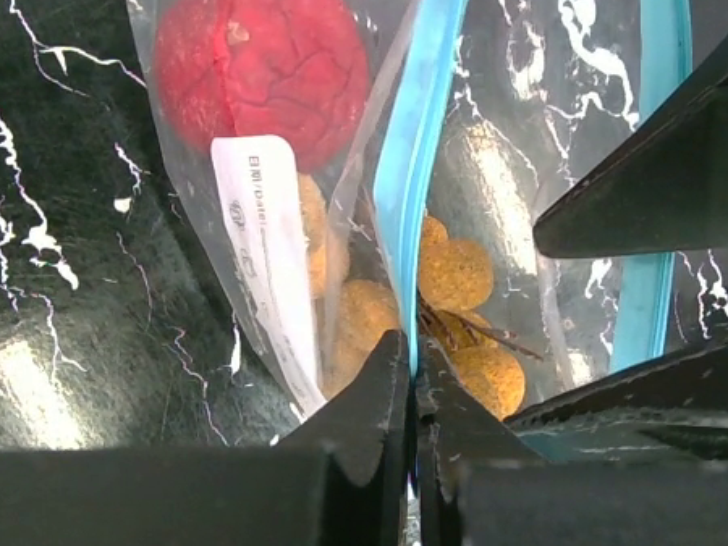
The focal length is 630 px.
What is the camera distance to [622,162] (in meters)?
0.143

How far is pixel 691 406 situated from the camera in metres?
0.094

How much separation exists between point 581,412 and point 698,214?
6.4 centimetres

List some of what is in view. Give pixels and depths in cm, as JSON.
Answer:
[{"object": "zip-top bag", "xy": [550, 73], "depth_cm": 29.9}]

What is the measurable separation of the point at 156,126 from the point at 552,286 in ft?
0.626

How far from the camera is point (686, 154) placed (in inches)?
5.27

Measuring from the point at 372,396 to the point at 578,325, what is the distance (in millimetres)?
230

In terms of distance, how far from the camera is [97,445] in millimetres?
252

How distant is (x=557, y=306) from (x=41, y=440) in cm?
22.8

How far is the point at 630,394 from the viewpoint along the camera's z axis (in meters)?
0.108

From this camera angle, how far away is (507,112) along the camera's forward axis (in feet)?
0.961

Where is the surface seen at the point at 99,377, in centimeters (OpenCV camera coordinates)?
(-10.1, 4.0, 25.1)

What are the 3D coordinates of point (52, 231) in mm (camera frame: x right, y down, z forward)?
(-115, -15, 245)

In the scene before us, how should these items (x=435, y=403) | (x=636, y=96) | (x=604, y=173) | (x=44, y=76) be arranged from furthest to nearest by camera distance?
(x=636, y=96), (x=44, y=76), (x=604, y=173), (x=435, y=403)

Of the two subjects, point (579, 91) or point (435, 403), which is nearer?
point (435, 403)

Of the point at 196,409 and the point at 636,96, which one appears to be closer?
the point at 196,409

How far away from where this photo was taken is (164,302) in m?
0.256

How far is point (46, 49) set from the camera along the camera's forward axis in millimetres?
242
